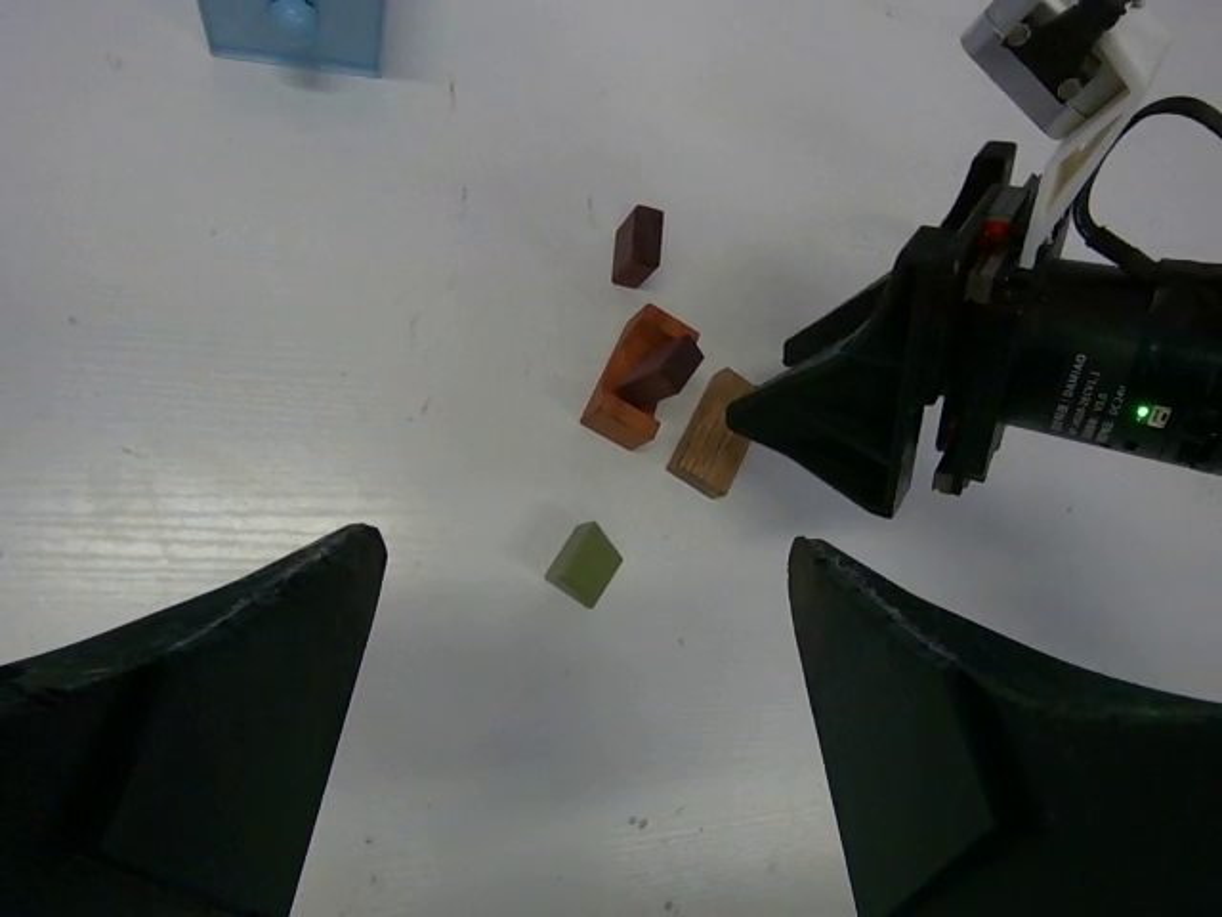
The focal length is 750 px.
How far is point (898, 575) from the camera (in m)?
0.41
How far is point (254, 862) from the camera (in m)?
0.10
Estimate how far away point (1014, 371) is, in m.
0.24
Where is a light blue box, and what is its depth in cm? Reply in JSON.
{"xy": [294, 33], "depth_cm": 31.1}
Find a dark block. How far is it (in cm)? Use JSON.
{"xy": [638, 239], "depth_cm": 35.5}
